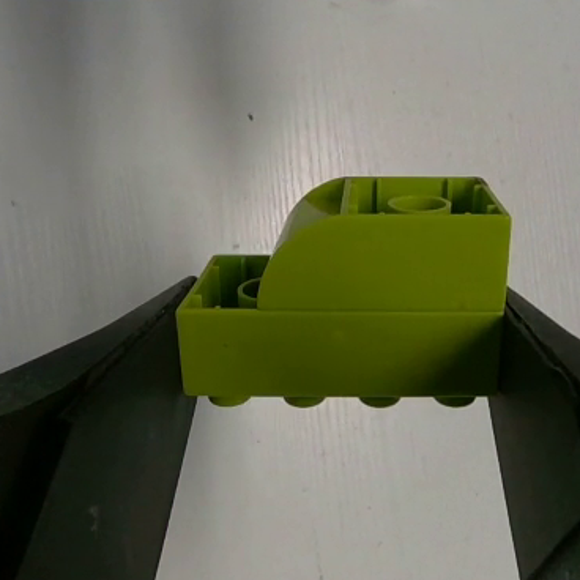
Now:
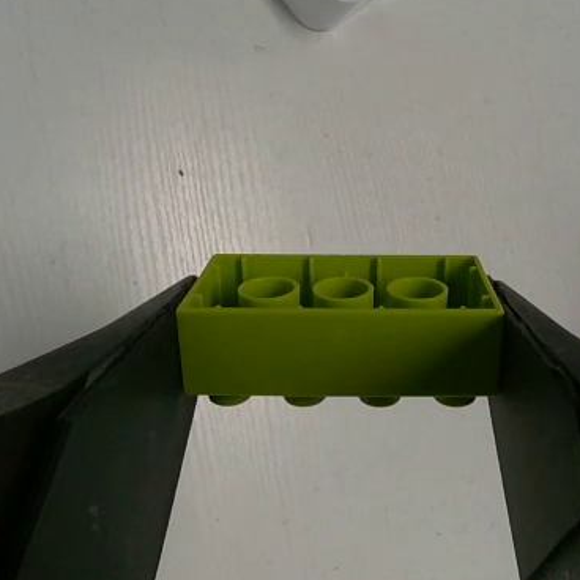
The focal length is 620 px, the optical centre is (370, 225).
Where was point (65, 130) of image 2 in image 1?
[149, 71]
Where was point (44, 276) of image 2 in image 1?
[121, 200]
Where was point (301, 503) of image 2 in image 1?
[340, 441]
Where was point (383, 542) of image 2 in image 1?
[420, 493]
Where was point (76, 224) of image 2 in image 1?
[152, 156]
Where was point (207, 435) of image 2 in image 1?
hidden
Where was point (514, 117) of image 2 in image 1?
out of view
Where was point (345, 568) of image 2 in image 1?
[379, 510]
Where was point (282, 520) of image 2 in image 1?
[321, 454]
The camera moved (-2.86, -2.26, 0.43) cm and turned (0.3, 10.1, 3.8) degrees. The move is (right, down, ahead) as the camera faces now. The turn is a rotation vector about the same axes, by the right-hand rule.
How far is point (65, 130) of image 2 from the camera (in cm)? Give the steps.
Same point in image 1: (149, 71)
Lens distortion: small
Without the rotation = (149, 71) rotated by (-0.3, -10.1, -3.8) degrees = (6, 81)
Disparity in x = 6 − 65 = -59 px
Pixels from centre = 6 − 370 = -364 px
Depth = (focal length × move right − pixels from centre × move ahead) ÷ disparity = (620 × (-2.86) − (-364) × 0.43) ÷ (-59) = (-1773.2 − (-156.52)) ÷ (-59) = -1616.68 ÷ (-59) = 27.4 cm
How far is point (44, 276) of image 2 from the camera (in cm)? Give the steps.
Same point in image 1: (121, 200)
Lens distortion: small
Without the rotation = (121, 200) rotated by (-0.3, -10.1, -3.8) degrees = (-18, 223)
Disparity in x = -18 − 44 = -62 px
Pixels from centre = -18 − 370 = -388 px
Depth = (focal length × move right − pixels from centre × move ahead) ÷ disparity = (620 × (-2.86) − (-388) × 0.43) ÷ (-62) = (-1773.2 − (-166.84)) ÷ (-62) = -1606.36 ÷ (-62) = 25.9 cm
